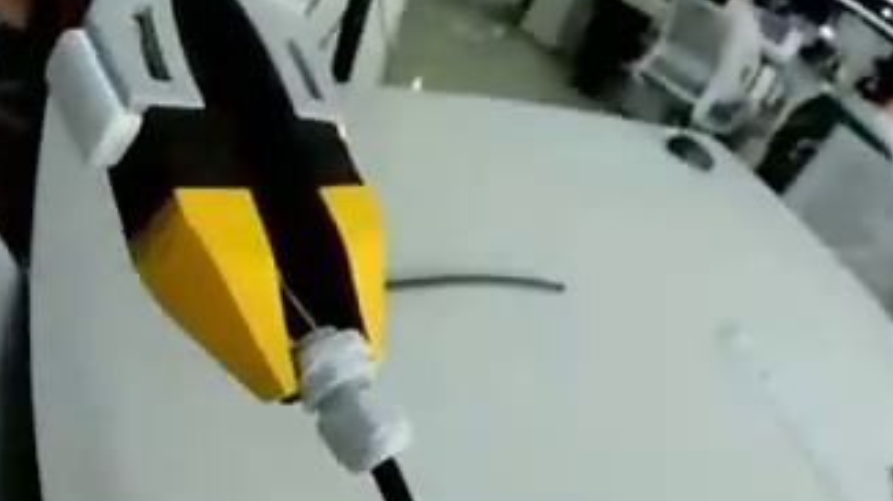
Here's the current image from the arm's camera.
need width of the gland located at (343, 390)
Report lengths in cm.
1.4
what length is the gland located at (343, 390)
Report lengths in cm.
3.1
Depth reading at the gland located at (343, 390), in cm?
11.6
